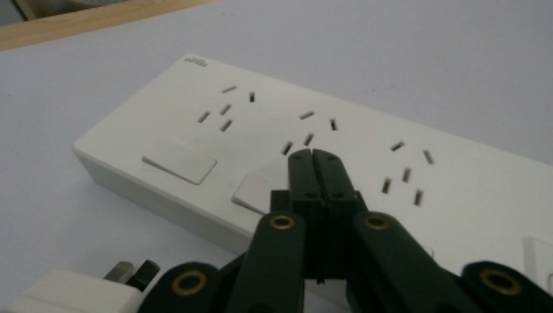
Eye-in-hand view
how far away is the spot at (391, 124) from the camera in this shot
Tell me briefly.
The camera depth at the spot at (391, 124) is 140 mm.
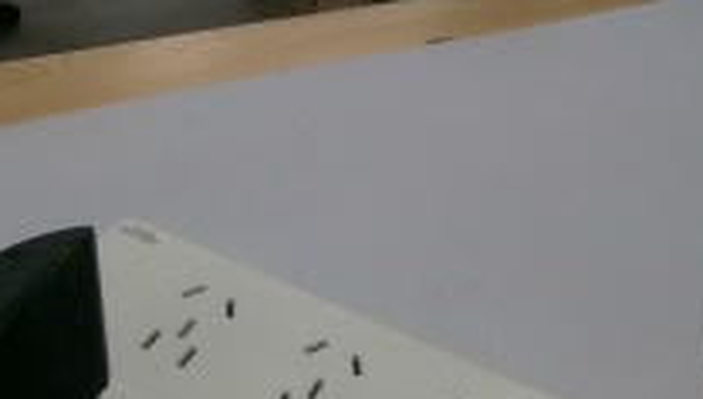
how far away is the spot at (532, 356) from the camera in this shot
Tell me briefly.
The camera depth at the spot at (532, 356) is 264 mm.
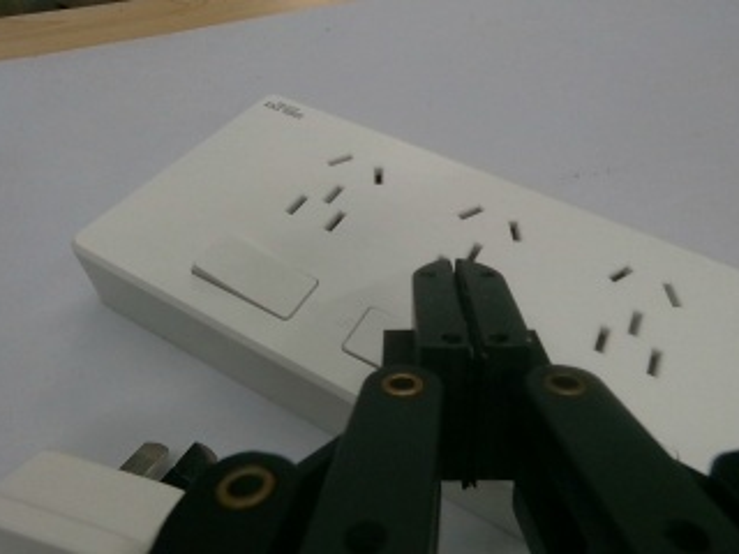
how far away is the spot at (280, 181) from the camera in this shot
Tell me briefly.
The camera depth at the spot at (280, 181) is 150 mm.
